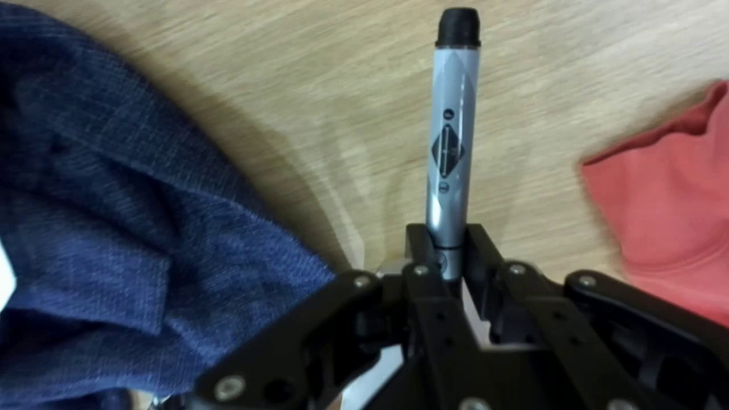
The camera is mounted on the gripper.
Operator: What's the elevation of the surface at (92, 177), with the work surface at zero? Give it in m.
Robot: 0.040 m.
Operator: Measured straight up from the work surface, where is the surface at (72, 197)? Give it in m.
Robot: 0.043 m.
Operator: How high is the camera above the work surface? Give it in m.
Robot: 0.247 m.
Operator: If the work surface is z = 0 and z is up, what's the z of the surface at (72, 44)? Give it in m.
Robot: 0.021 m.
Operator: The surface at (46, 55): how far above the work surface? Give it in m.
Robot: 0.018 m.
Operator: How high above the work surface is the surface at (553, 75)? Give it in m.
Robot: 0.000 m.
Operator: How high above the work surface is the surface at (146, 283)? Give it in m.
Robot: 0.043 m.
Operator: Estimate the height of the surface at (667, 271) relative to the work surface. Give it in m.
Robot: 0.026 m.
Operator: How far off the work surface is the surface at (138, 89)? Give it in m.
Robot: 0.020 m.
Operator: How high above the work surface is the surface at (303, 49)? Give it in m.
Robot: 0.000 m.
